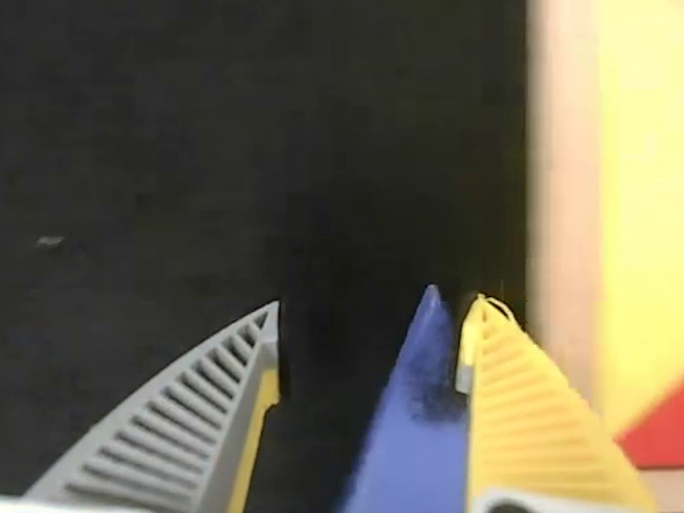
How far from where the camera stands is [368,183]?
124 mm

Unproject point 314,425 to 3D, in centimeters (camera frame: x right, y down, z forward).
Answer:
(-0.6, 3.6, 13.4)

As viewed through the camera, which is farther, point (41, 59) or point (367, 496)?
point (367, 496)

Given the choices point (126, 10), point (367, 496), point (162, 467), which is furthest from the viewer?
point (367, 496)

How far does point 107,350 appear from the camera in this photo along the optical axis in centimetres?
12.8

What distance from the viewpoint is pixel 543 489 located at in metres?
0.083

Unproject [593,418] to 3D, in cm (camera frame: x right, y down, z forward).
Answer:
(3.7, 2.4, 9.5)

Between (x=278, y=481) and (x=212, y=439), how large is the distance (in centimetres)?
5.0

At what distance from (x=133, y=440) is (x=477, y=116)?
8.5 centimetres

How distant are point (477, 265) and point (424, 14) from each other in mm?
51

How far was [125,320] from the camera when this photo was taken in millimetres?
127

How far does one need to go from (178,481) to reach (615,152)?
0.330ft

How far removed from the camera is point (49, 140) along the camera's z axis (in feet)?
0.390

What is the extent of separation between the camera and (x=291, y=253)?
0.126m

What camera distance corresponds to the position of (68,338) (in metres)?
0.127

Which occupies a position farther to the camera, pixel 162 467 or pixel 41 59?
pixel 41 59

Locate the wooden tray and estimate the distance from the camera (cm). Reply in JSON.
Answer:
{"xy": [561, 182], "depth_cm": 12.5}

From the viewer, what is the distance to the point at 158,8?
11.5 centimetres
